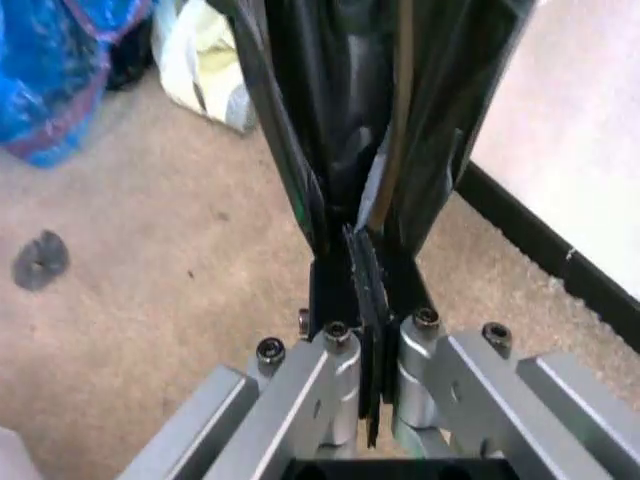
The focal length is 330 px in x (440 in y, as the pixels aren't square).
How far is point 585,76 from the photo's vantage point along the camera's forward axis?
35.7 centimetres

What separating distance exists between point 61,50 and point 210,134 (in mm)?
237

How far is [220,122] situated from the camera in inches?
22.29

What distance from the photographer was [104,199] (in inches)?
19.02

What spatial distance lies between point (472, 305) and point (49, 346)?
55.3cm

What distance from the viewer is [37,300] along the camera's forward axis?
16.21 inches

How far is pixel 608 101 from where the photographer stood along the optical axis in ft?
1.157

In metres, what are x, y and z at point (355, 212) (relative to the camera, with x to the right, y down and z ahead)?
(0.016, -0.009, 0.134)

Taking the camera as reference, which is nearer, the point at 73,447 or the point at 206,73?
the point at 73,447

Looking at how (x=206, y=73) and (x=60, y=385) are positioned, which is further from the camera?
(x=206, y=73)

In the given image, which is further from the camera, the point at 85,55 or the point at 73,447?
the point at 85,55

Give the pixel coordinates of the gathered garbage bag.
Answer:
(346, 90)

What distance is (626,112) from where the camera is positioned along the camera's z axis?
1.134 ft

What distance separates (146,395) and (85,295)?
13.8cm

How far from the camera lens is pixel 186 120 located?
1.848 ft

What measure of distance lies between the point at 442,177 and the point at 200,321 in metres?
0.371

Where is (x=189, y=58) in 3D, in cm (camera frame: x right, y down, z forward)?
(-20.7, -22.6, 53.1)

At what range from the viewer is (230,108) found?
21.08 inches
